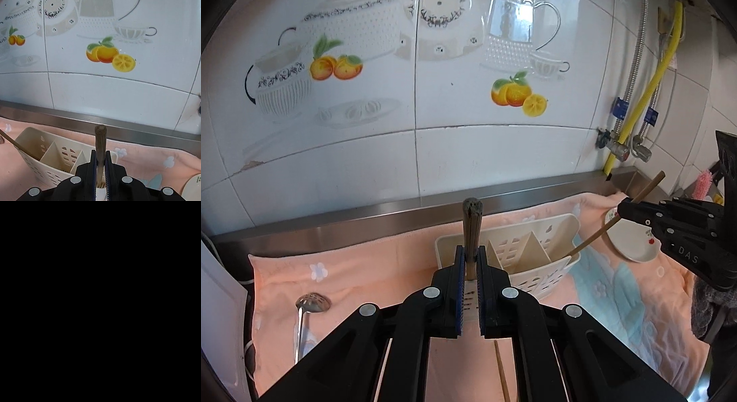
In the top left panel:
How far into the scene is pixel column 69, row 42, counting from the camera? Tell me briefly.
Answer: The camera is 255 mm from pixel column 69, row 42.
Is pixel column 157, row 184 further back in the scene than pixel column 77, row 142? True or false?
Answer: true
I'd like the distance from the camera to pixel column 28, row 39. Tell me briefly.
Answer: About 265 mm.
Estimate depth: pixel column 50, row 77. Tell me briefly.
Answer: 309 mm or so.
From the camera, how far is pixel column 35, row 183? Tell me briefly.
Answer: That's 264 mm.
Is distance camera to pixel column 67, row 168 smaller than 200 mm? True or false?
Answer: false
